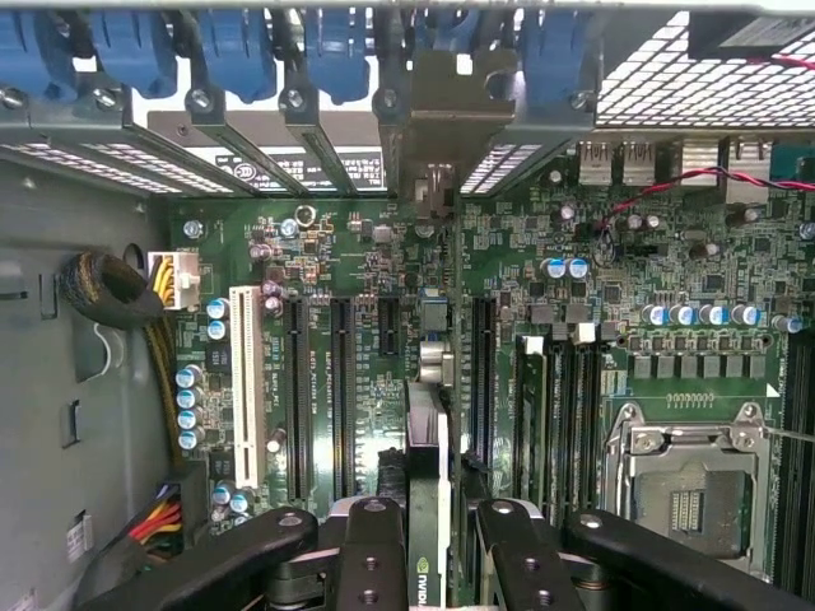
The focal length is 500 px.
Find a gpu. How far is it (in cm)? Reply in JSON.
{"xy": [429, 446], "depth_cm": 13.1}
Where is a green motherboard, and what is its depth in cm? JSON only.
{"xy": [611, 255], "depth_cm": 21.9}
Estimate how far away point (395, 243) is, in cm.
21.9
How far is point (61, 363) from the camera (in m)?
0.160
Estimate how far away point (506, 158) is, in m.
0.140
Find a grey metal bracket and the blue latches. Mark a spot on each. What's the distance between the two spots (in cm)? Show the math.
Grey metal bracket: pixel (439, 115), depth ≈ 10.6 cm
Blue latches: pixel (333, 51), depth ≈ 9.4 cm
Gap in the image plane ≈ 2.2 cm
Depth gap = 10.6 - 9.4 = 1.2 cm
Straight-line distance = √(gap in the image plane² + depth gap²) = √(2.2² + 1.2²) = 2.5 cm
